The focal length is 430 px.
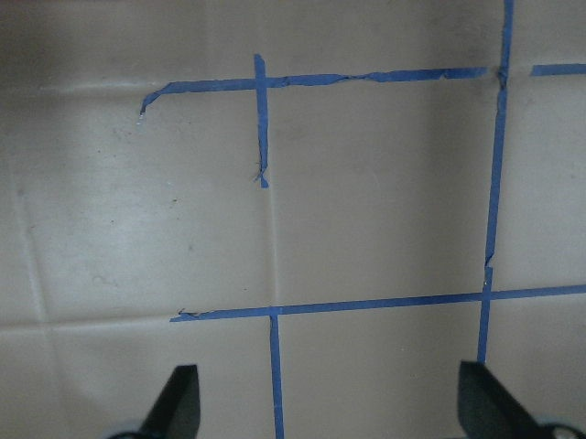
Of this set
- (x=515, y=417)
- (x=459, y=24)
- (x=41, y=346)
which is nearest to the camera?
(x=515, y=417)

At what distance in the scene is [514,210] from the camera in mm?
456

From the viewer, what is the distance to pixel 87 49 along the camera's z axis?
0.394 meters

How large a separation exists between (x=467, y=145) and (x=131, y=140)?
0.337m

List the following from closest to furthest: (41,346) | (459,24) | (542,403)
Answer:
1. (459,24)
2. (41,346)
3. (542,403)

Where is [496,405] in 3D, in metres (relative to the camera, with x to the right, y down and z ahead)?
(0.056, 0.051, 0.117)

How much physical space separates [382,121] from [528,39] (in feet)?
0.525

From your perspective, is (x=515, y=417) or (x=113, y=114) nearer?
(x=515, y=417)

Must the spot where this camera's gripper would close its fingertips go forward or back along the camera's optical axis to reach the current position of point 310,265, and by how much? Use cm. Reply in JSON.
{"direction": "forward", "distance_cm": 30.1}

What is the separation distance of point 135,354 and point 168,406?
401 millimetres

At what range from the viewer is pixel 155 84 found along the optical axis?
15.94 inches

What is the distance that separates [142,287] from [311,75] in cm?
28.2

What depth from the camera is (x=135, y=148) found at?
0.419m

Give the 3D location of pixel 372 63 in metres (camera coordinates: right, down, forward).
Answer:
(0.074, -0.150, 0.410)

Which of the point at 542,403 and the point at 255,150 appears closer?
the point at 255,150

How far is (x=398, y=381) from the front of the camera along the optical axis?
50.5cm

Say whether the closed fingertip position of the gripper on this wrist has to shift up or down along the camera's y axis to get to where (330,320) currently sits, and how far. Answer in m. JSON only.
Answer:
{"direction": "down", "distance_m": 0.056}

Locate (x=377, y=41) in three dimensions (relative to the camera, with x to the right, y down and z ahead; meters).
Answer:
(0.079, -0.169, 0.405)

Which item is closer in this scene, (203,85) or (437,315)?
(203,85)

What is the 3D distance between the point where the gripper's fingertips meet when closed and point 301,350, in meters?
0.341

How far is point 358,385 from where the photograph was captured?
50.4 centimetres

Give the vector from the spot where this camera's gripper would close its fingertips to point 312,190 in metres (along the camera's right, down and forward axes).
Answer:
(0.007, -0.088, 0.280)

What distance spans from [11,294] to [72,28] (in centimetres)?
28.1

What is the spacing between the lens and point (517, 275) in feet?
1.565

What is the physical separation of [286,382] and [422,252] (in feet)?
0.714

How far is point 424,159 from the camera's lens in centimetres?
43.7

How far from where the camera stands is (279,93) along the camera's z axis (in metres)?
0.413
